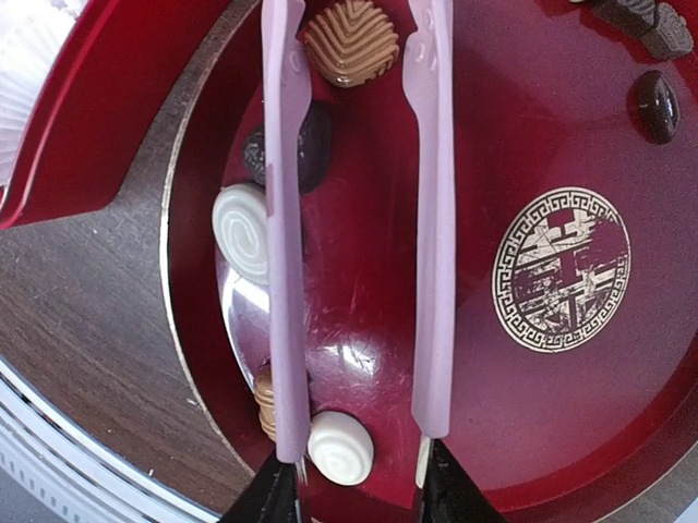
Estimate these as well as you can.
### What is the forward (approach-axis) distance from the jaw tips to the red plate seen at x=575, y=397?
4.7 cm.

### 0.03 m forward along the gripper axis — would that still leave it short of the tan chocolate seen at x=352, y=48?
yes

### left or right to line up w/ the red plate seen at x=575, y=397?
The red plate seen at x=575, y=397? right.

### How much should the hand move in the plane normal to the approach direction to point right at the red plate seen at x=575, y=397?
Shift 10.5 cm to the right and 3.4 cm down.

